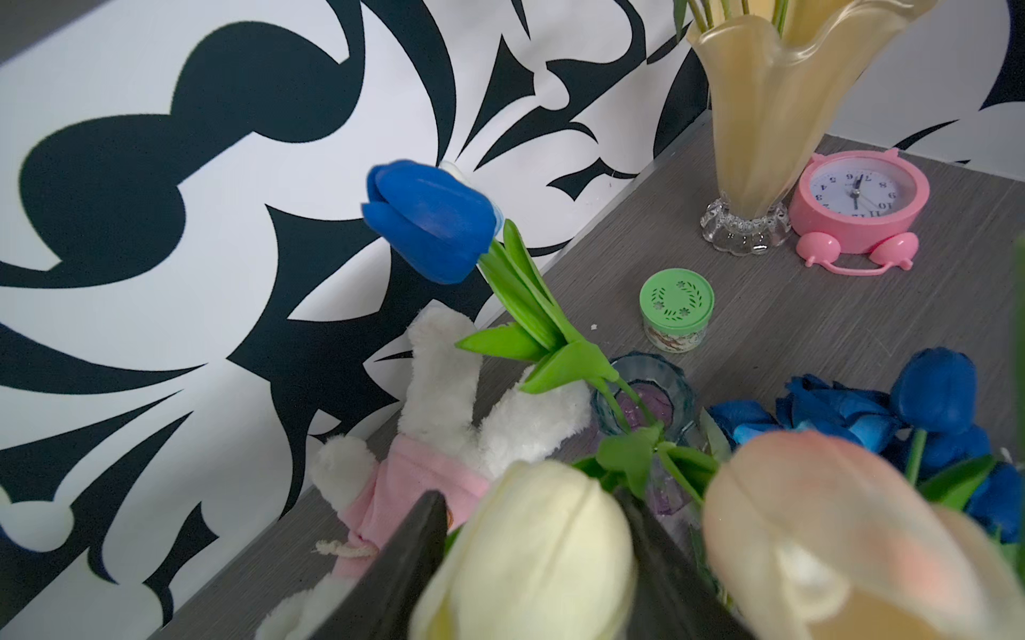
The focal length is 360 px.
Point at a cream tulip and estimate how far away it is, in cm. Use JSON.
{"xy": [535, 576], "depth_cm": 6.9}
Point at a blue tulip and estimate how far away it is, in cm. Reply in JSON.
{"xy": [934, 388], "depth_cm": 20.1}
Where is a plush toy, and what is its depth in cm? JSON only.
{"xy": [450, 456], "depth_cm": 29.8}
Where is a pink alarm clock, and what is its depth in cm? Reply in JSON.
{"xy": [862, 192], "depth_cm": 37.9}
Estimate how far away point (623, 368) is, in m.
0.233
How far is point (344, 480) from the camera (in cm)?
28.7
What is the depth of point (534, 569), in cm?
7.0
